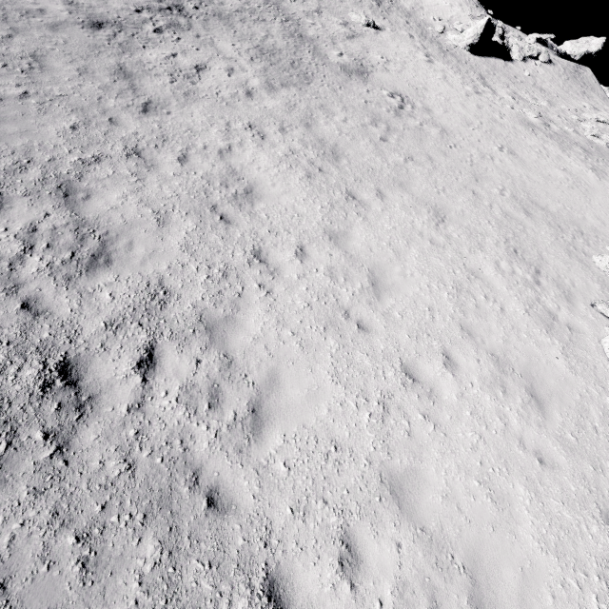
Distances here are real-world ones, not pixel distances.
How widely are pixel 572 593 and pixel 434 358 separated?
399 cm

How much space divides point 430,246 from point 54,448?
9.20 metres

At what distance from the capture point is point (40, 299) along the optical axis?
16.2ft

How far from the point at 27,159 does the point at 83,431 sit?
589 cm

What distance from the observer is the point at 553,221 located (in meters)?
11.4

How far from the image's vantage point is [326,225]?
8.32 m

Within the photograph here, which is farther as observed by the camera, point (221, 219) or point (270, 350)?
point (221, 219)

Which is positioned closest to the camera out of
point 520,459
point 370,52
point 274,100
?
point 520,459

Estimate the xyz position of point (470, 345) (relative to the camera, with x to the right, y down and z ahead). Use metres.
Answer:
(3.86, 0.96, 7.07)

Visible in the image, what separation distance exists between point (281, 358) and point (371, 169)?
7998 millimetres

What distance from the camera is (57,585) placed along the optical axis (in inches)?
128

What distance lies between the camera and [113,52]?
32.0 feet

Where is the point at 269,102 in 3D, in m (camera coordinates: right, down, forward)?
(-1.32, -7.68, 11.57)

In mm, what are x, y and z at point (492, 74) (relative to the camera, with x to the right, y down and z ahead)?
(15015, -18360, 24328)

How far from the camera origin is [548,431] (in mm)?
6195

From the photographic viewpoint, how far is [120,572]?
3.48 metres

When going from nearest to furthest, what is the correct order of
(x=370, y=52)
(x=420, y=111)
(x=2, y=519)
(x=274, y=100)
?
(x=2, y=519)
(x=274, y=100)
(x=420, y=111)
(x=370, y=52)

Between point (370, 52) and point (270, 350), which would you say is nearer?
point (270, 350)

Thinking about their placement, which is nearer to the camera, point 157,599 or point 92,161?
point 157,599

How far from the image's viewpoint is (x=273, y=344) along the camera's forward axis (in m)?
5.88

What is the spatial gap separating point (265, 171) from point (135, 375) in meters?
6.76

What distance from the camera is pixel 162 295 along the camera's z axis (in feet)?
18.7

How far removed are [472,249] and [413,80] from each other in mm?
14763
